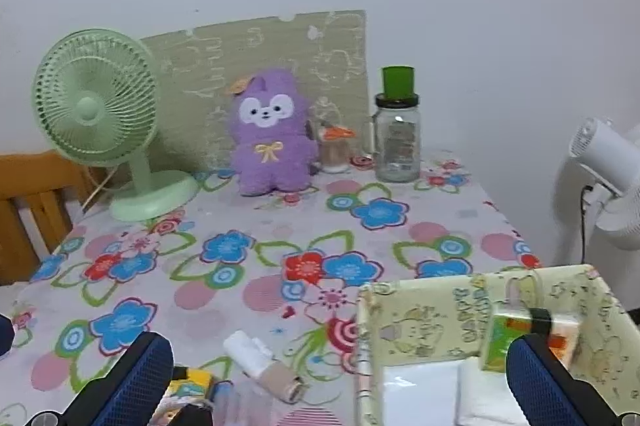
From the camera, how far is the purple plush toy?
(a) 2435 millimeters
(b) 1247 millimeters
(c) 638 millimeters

c

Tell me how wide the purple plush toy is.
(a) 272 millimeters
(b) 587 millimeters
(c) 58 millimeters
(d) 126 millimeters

d

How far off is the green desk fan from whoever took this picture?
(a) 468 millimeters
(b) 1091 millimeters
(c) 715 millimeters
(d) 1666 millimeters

a

